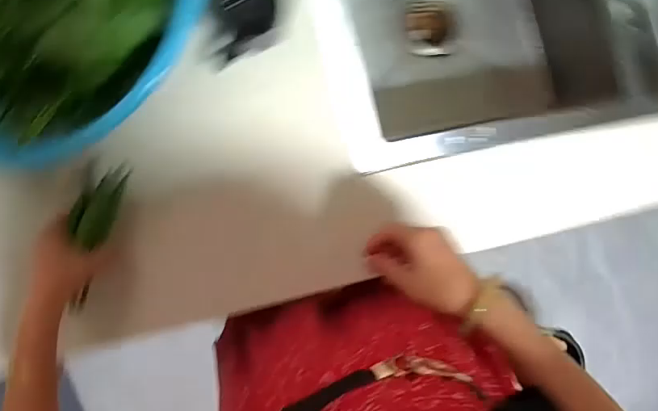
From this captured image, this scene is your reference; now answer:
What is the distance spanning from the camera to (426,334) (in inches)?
20.00

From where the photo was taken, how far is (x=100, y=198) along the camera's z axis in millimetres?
460

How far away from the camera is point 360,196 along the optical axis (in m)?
0.54

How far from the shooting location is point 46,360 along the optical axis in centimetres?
37.2

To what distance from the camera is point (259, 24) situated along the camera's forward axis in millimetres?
472

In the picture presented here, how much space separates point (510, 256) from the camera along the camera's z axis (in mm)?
1420

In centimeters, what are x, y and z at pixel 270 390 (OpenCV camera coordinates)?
(-5.5, 17.5, 44.7)

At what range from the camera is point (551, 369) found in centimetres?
35.1

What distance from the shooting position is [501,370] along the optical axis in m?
0.35

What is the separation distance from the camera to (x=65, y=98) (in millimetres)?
439

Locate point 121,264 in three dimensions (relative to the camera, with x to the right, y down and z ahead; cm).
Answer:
(-22.7, 6.0, 51.1)

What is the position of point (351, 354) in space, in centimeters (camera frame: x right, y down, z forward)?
(2.3, 14.3, 46.5)
